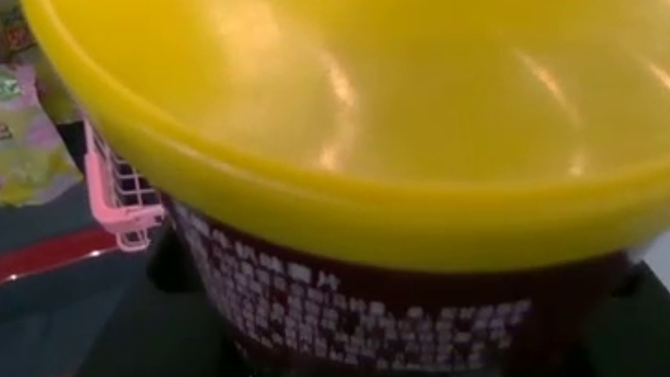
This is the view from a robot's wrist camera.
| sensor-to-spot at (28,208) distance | 0.77 metres |
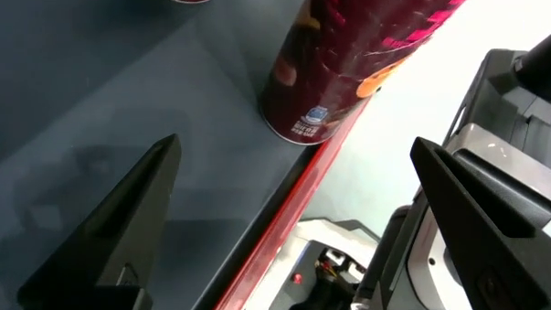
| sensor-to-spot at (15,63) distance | 0.19 metres |
